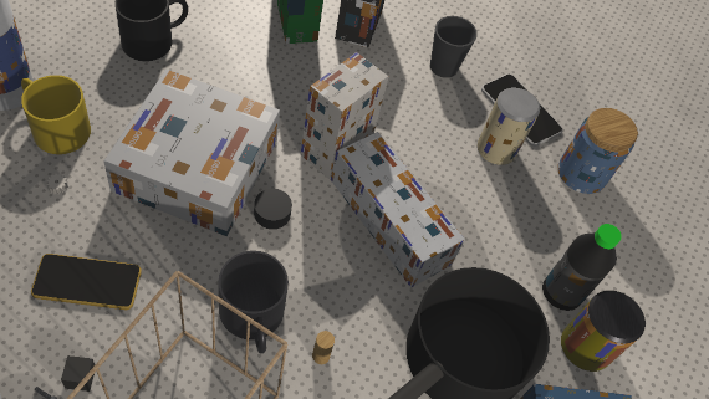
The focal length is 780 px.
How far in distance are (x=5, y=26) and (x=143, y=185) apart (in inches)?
12.01

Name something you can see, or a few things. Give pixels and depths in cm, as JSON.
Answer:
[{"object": "bottle", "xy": [582, 267], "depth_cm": 106.2}, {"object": "cap", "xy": [273, 209], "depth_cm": 115.0}]

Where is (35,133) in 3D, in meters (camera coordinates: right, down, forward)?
(-0.481, -0.099, 1.149)

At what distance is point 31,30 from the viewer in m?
1.306

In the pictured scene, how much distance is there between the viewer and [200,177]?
1099 mm

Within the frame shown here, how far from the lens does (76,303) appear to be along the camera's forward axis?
41.59 inches

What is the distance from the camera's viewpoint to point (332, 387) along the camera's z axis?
104.7cm

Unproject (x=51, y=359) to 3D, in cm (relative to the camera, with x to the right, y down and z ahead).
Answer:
(-39.8, 21.1, 101.0)

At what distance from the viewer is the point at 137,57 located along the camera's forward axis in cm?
129.7

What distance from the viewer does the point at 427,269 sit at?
43.84 inches

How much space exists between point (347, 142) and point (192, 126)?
0.766ft

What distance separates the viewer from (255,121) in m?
1.165

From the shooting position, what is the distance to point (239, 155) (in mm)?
1127
